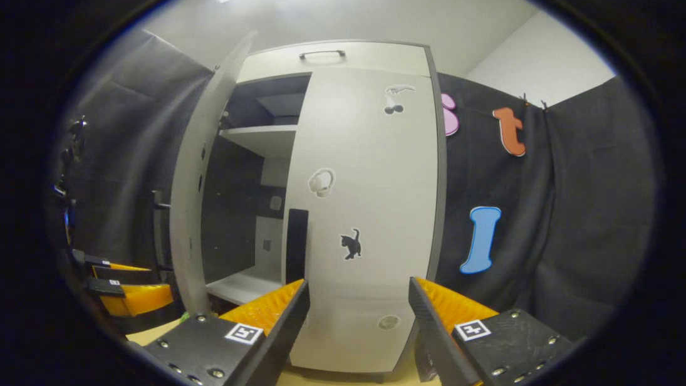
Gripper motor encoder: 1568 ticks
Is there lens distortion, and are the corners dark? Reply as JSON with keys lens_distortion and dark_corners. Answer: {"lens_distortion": true, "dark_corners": true}
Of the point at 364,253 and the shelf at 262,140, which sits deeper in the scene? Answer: the shelf at 262,140
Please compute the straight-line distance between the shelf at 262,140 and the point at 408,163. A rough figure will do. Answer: 394mm
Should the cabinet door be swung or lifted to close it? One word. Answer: Swung
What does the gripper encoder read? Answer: The gripper motor encoder reads 1568 ticks.
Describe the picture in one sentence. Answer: A wide-angle view shows a pale cabinet with stickers on its front and one door open, with black gripper jaws in the foreground and colourful letters on a dark curtain to the right.
